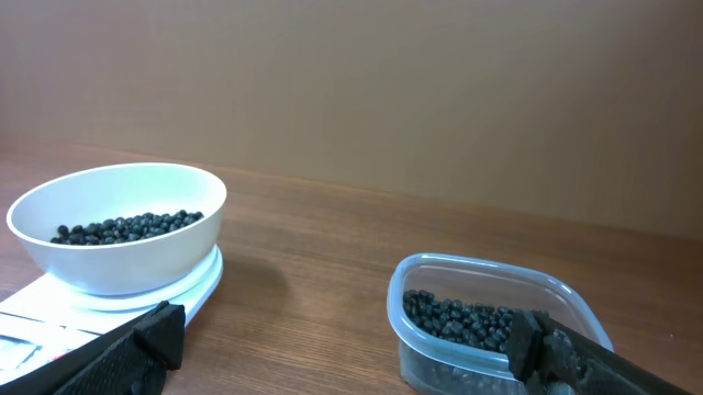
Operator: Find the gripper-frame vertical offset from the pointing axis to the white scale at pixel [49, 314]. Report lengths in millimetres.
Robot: 138 millimetres down
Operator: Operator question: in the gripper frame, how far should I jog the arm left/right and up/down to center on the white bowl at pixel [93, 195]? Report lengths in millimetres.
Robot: 262 millimetres to the left; 78 millimetres down
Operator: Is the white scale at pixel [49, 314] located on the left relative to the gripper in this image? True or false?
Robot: true
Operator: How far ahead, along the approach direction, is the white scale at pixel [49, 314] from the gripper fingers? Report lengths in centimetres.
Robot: 15.1 centimetres
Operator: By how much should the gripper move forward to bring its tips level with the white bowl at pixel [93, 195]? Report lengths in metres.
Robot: 0.256 metres
